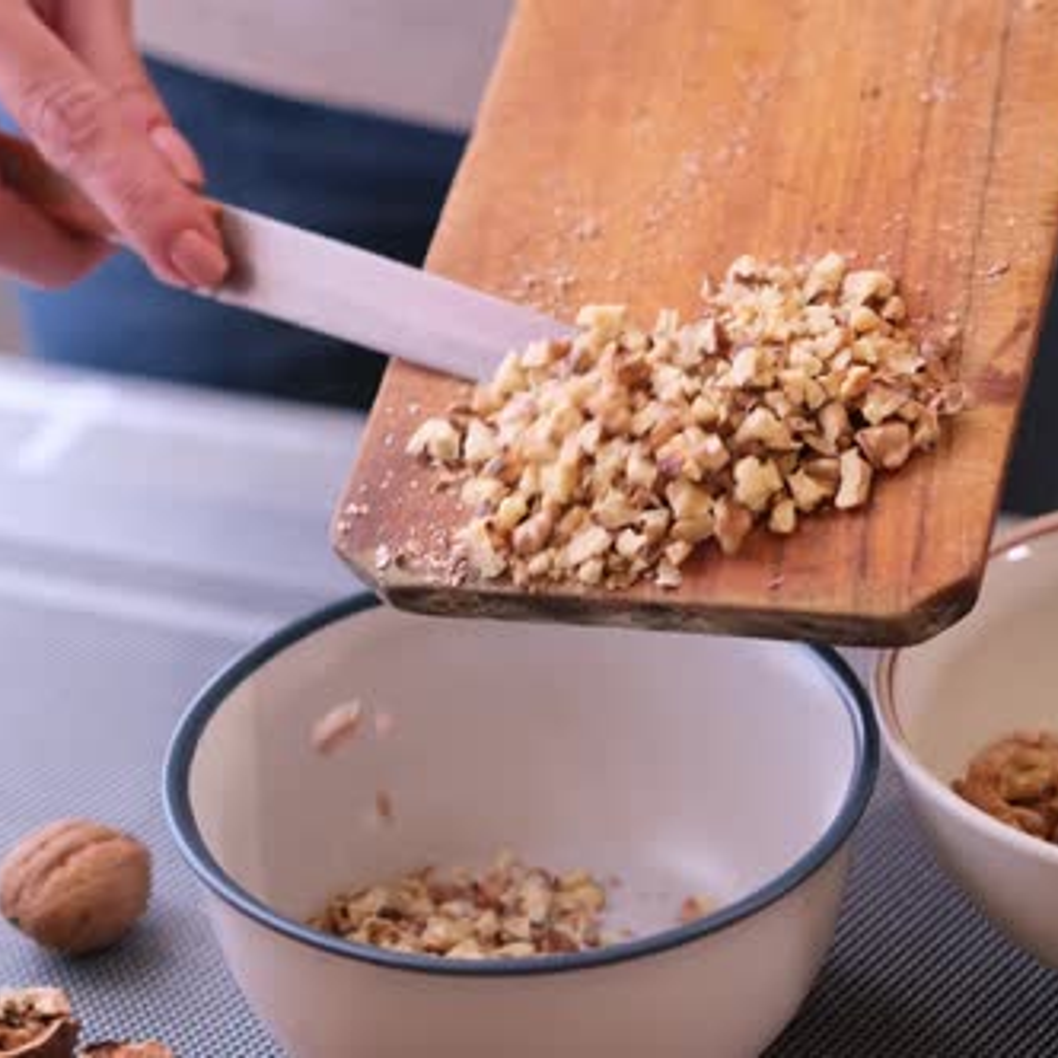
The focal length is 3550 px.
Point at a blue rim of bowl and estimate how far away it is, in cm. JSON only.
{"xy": [495, 970], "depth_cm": 73.6}
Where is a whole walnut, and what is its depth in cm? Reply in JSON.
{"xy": [74, 887], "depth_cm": 82.5}
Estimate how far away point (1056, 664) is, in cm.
88.3
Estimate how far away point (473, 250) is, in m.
0.86
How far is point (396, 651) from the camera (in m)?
0.86
